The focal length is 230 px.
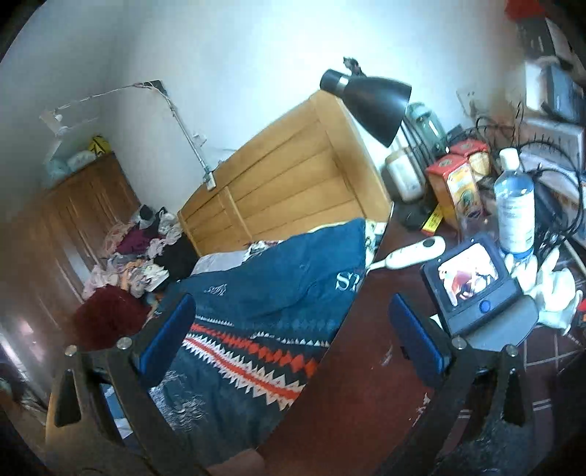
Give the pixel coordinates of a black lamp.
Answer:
[370,99]

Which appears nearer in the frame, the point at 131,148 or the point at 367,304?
the point at 367,304

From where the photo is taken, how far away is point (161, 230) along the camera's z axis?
5.545ft

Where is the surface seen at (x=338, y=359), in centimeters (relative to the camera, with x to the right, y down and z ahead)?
(8.7, 21.8, 34.1)

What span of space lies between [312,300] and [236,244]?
33.64 inches

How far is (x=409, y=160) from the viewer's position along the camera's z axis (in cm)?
55.0

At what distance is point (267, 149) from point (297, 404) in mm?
817

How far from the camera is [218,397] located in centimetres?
45.2

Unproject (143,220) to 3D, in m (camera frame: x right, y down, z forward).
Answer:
(-1.407, -0.129, 1.830)

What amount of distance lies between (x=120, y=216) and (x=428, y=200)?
2568 millimetres

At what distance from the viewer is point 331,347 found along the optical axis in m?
0.376

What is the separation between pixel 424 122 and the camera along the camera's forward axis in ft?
1.589

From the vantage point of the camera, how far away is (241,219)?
1140 mm

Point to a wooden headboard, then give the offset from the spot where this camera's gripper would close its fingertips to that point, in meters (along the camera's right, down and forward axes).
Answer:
[293, 183], offset (0.014, -0.229, 0.705)

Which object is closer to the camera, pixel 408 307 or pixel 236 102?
pixel 408 307

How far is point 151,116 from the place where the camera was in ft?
3.881

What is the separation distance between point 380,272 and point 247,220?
2.541ft

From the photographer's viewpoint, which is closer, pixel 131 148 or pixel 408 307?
pixel 408 307

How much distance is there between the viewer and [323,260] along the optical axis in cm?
55.4
